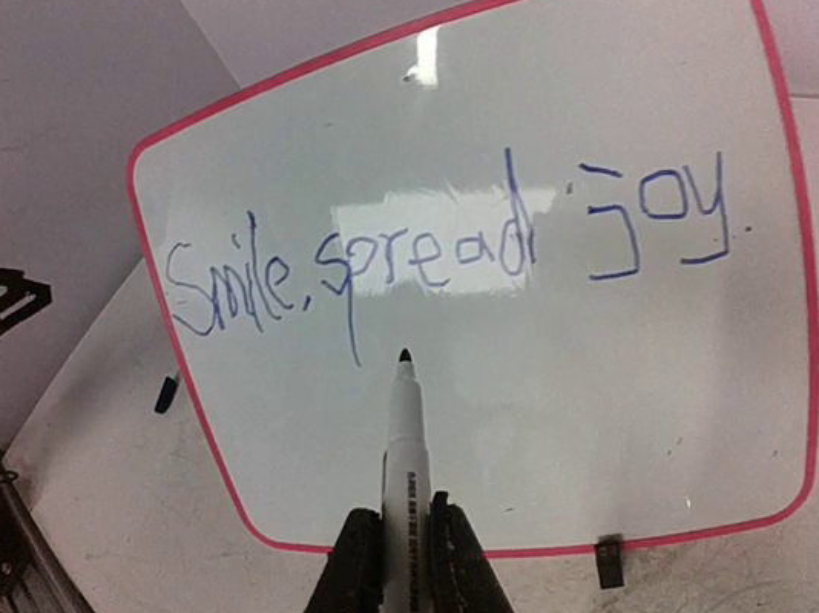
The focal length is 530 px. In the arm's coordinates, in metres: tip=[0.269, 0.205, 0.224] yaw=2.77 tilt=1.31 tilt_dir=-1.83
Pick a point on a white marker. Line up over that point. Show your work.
White marker: pixel (405, 612)
Where the gripper would land: (414, 529)
Offset right in the image ~ 0.004 m
Offset up in the image ~ -0.020 m
Image right, in the arm's axes = (cos(yaw), sin(yaw)) = (cos(2.77), sin(2.77)) = (-0.932, 0.363)
Image up, in the arm's axes = (-sin(yaw), cos(yaw)) = (-0.363, -0.932)
Move = offset right * image right + offset up * image up = 0.004 * (-0.932, 0.363) + (-0.020) * (-0.363, -0.932) = (0.004, 0.020) m
Target = tip + move = (0.269, 0.205) + (0.004, 0.020) = (0.273, 0.225) m
Length of the move = sqrt(0.004**2 + 0.020**2) = 0.02040 m
Lined up before moving (within 0.02 m)? 0.02040 >= 0.02, so no
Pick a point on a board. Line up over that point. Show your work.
Board: pixel (534, 187)
Where the gripper would land: (414, 529)
Offset right in the image ~ 0.041 m
Offset up in the image ~ 0.133 m
Image right, in the arm's axes = (cos(yaw), sin(yaw)) = (cos(2.77), sin(2.77)) = (-0.932, 0.363)
Image up, in the arm's axes = (-sin(yaw), cos(yaw)) = (-0.363, -0.932)
Move = offset right * image right + offset up * image up = 0.041 * (-0.932, 0.363) + 0.133 * (-0.363, -0.932) = (-0.086, -0.109) m
Target = tip + move = (0.269, 0.205) + (-0.086, -0.109) = (0.183, 0.096) m
Length of the move = sqrt((-0.086)**2 + (-0.109)**2) = 0.139 m
Lined up before moving (within 0.02 m)? 0.139 >= 0.02, so no
